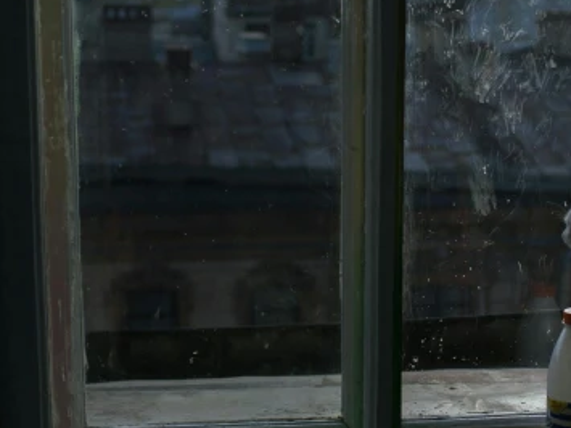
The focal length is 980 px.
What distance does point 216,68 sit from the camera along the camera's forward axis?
1294 mm

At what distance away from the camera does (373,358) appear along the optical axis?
1.26m

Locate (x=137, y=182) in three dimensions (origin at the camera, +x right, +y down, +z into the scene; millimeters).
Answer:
(-198, -42, 1321)

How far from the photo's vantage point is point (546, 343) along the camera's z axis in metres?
1.46

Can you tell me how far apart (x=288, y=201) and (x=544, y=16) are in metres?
0.44

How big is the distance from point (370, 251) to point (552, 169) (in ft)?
1.09

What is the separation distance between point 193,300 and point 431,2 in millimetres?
526

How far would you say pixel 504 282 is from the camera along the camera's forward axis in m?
1.42

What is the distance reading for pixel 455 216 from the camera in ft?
4.54

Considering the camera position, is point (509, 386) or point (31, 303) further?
point (509, 386)

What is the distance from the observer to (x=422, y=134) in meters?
1.35

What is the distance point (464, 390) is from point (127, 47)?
0.70m

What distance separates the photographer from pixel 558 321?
1.44m

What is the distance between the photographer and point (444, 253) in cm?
139

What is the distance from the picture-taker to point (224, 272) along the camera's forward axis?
1.37m

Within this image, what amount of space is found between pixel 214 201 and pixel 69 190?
192mm

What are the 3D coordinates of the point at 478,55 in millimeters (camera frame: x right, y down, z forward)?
(265, -218, 1334)

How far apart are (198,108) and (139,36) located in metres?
0.12

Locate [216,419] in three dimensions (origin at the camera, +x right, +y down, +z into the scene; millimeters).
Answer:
(-97, 289, 1385)

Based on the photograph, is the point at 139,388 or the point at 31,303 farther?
the point at 139,388
